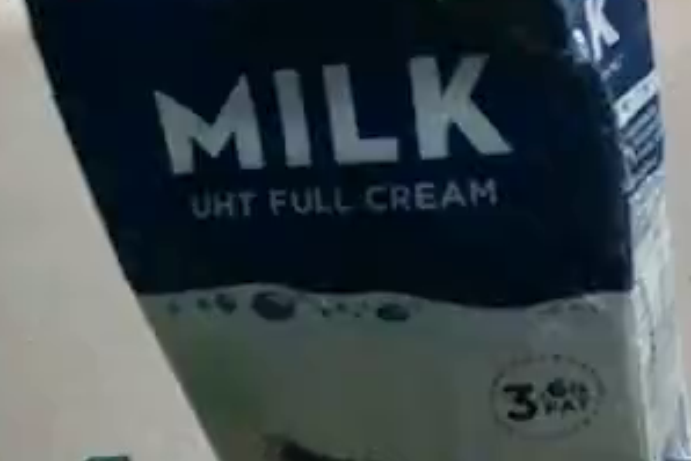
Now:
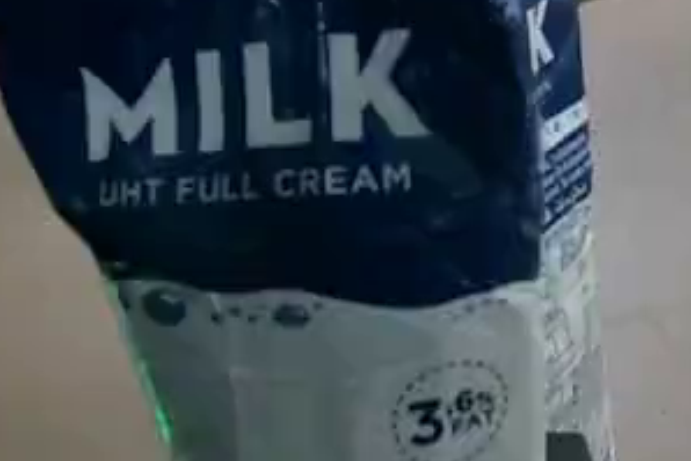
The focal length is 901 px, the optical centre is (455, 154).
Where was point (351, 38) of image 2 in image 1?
moved
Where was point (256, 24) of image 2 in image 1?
moved
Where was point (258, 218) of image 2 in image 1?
moved
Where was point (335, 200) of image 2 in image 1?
moved
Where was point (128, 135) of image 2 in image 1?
moved
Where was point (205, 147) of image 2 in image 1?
moved
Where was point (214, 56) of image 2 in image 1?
moved
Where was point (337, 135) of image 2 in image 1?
moved
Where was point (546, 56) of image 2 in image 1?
moved
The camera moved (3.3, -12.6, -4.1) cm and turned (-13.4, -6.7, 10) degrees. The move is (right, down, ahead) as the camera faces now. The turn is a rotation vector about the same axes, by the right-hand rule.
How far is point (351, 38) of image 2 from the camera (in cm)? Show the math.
In image 1: it moved, so can't triangulate
Depth ~ 8.3 cm
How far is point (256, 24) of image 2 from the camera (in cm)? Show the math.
In image 1: it moved, so can't triangulate
Depth ~ 8.3 cm
